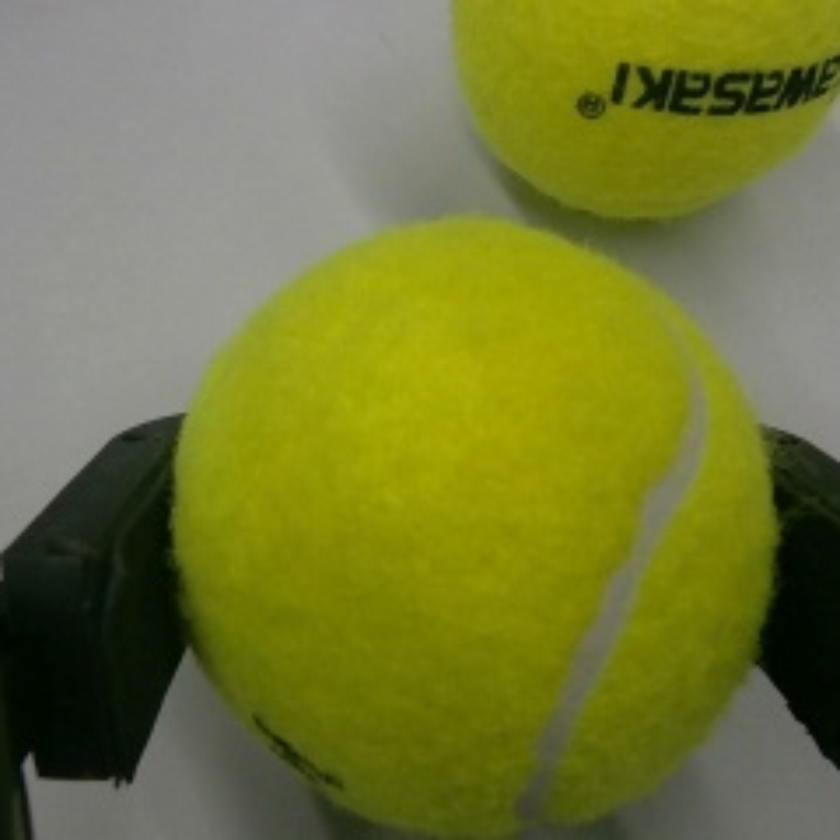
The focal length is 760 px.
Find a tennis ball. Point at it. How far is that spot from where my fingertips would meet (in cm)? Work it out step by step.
Where the fingertips would meet: at (447, 477), depth ≈ 11.2 cm
Tennis ball: at (474, 516), depth ≈ 5.0 cm
Forward = object depth − fingertip depth = 5.0 − 11.2 = -6.2 cm
Right of the fingertips ≈ -0.3 cm
Down from the fingertips ≈ -0.2 cm
Total distance = √(forward² + right² + down²) = √((-6.2)² + (-0.3)² + (-0.2)²) = 6.2 cm
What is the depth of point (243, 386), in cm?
6.2
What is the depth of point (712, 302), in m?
0.143
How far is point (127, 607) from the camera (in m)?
0.068
